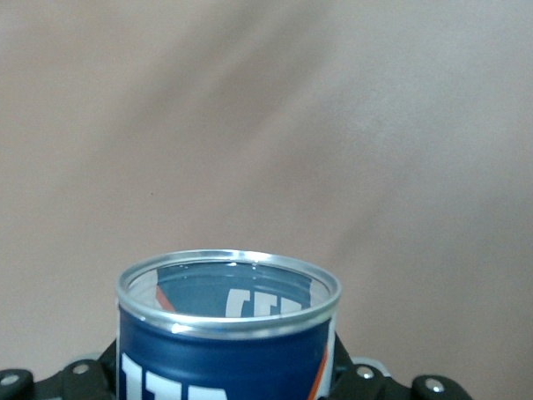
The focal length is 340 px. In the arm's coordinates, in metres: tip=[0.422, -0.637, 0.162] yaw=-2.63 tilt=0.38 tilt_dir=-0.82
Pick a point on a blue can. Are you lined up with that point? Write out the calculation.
Blue can: at (225, 352)
Spot straight below the gripper: (232, 344)
Offset right in the picture ≈ 0.011 m (measured in the arm's xy plane; from this camera angle, the point appears left of the landing spot)
Offset up in the picture ≈ 0.004 m
Picture right, in the arm's axes = (cos(yaw), sin(yaw)) = (cos(-2.63), sin(-2.63)) = (-0.872, -0.490)
Picture up, in the arm's axes = (-sin(yaw), cos(yaw)) = (0.490, -0.872)
Move = offset right × picture right + offset up × picture up = 0.011 × (-0.872, -0.490) + 0.004 × (0.490, -0.872) = (-0.008, -0.009) m
Goal = tip + move = (0.422, -0.637) + (-0.008, -0.009) = (0.414, -0.646) m
Length of the move = √((-0.008)² + (-0.009)²) = 0.012 m
Lined up (within 0.02 m)? 0.012 < 0.02, so yes
